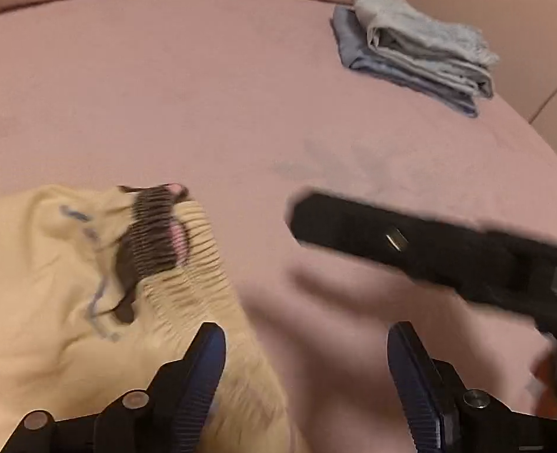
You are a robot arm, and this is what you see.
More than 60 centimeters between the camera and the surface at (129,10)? No
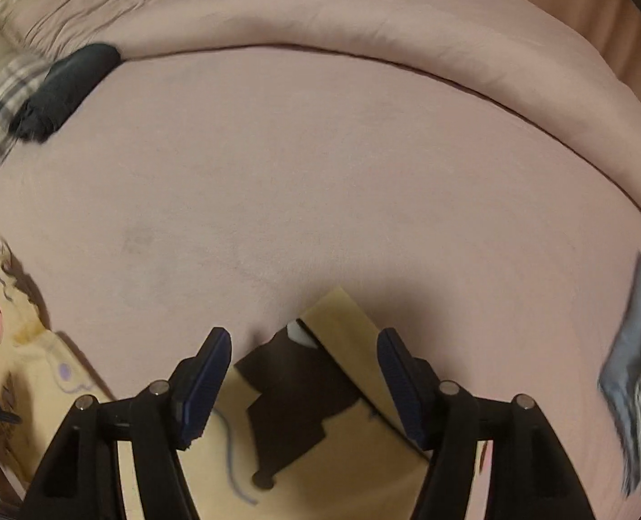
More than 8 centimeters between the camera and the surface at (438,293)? Yes
